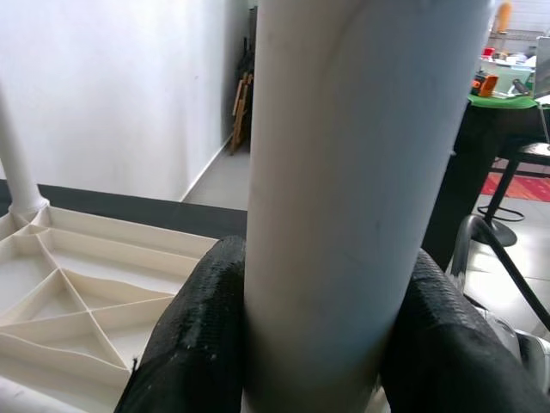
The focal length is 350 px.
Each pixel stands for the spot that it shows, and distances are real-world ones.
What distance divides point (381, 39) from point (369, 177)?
20 millimetres

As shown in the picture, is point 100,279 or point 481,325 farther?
point 100,279

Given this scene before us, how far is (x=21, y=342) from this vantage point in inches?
13.04

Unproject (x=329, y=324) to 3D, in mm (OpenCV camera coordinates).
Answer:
(8, 20, 58)

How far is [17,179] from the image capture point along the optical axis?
498 mm

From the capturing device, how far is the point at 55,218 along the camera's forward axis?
1.716ft

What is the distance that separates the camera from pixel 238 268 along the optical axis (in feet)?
0.238

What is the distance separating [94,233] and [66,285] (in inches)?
4.44

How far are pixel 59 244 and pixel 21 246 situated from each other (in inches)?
1.78

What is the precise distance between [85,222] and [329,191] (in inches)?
21.66

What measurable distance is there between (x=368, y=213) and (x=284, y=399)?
0.040 meters

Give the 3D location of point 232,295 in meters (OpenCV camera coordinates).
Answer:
(-0.009, 0.017, 0.066)

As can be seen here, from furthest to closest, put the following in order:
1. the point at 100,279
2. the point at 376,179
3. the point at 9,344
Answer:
the point at 100,279 → the point at 9,344 → the point at 376,179

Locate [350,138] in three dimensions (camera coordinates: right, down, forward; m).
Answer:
(0.011, -0.011, 0.054)

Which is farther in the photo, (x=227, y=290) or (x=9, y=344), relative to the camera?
(x=9, y=344)

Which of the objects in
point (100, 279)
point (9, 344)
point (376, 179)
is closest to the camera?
point (376, 179)

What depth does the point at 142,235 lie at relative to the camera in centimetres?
49.9

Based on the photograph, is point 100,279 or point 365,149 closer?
point 365,149

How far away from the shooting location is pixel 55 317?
354mm

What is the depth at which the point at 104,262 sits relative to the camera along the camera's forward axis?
1.554ft

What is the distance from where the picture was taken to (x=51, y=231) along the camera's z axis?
0.495 m

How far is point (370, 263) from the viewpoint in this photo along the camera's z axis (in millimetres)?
54

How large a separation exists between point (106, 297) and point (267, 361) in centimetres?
41.1
